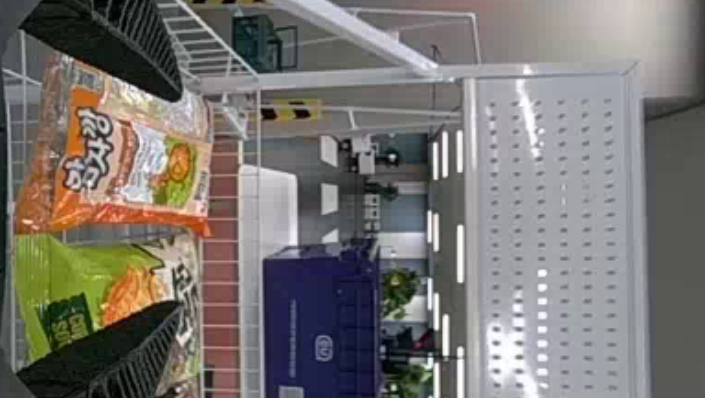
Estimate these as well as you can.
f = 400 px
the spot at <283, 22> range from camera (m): 2.047
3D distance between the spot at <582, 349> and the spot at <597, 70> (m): 0.310
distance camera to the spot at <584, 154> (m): 0.449
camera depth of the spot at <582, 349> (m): 0.447
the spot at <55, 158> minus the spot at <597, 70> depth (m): -0.181
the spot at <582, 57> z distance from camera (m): 1.989
